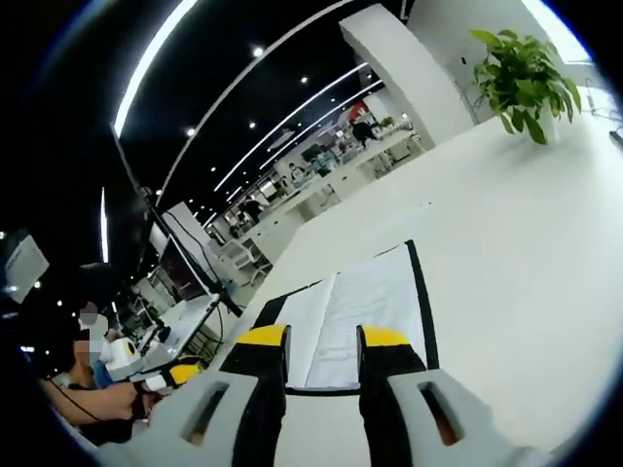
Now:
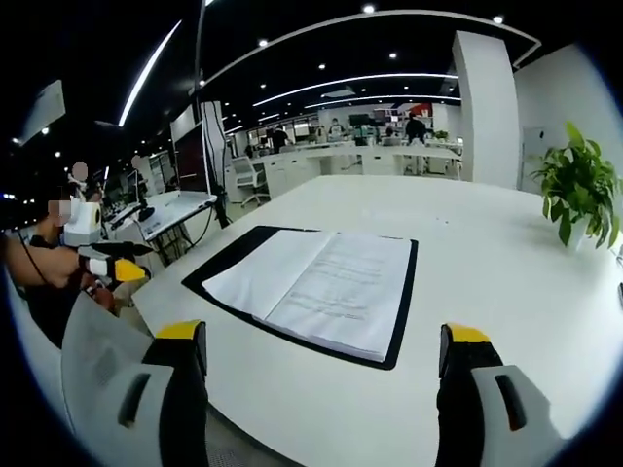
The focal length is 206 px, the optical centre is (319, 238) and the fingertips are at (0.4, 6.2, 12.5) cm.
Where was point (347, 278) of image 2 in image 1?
[361, 314]
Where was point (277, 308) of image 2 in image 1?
[312, 372]
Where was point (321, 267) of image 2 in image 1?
[335, 315]
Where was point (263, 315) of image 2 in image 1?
[302, 383]
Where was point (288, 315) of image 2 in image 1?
[323, 374]
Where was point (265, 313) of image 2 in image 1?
[303, 381]
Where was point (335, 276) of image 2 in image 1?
[350, 318]
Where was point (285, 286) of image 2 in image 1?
[311, 348]
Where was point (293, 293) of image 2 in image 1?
[320, 351]
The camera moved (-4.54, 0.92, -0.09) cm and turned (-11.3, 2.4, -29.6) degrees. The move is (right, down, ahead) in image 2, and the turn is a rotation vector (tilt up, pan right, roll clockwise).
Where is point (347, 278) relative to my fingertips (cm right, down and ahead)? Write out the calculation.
In image 1: (361, 314)
Lens distortion: small
With the camera's turn undone = (361, 314) rotated by (11.3, -2.4, 29.6) degrees = (320, 280)
Disparity in x = 320 − 347 = -27 px
Pixels from centre = 320 − 319 = 1 px
Depth = (focal length × move right − pixels from centre × move ahead) / disparity = (206 × (-4.54) − 1 × (-0.09)) / (-27) = (-935.24 − (-0.09)) / (-27) = -935.15 / (-27) = 34.6 cm
Right of the camera ≈ 4.7 cm
Down from the camera ≈ 7.0 cm
Offset = (right, down, depth) − fingertips = (4.7, 7.0, 34.6) − (0.4, 6.2, 12.5) = (4.3, 0.8, 22.1) cm
Between the fingers? no
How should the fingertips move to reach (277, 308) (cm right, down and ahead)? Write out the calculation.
In image 1: (312, 372)
Lens distortion: too large to triangulate
Estimated depth ≈ 31.0 cm
Right of the camera ≈ -6.6 cm
Down from the camera ≈ 11.3 cm
Offset = (right, down, depth) − fingertips = (-6.6, 11.3, 31.0) − (0.4, 6.2, 12.5) = (-7.0, 5.1, 18.5) cm
Between the fingers? no
